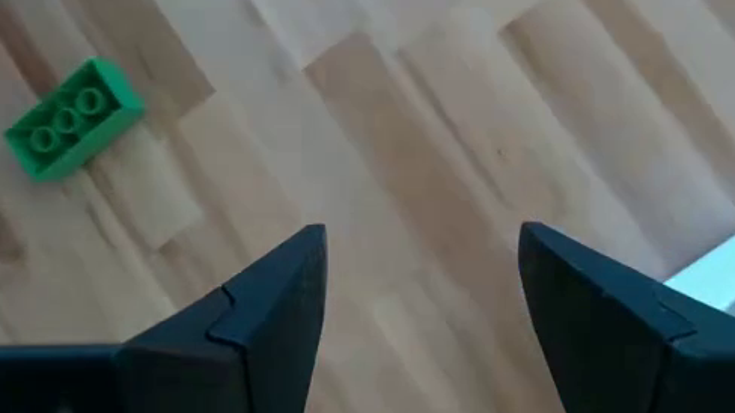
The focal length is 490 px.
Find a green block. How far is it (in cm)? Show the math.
Position in the image: (70, 127)
Edges: (24, 166), (125, 78)
Size in pixels = √((125 - 24)² + (166 - 78)²) = 134 px
Actual size ≈ 7.0 cm
Distance = focal length · actual size / size in pixels = 490 · 7.0 / 134 = 25.6 cm
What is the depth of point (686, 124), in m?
0.241
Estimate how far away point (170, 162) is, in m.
0.267
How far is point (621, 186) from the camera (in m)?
0.245
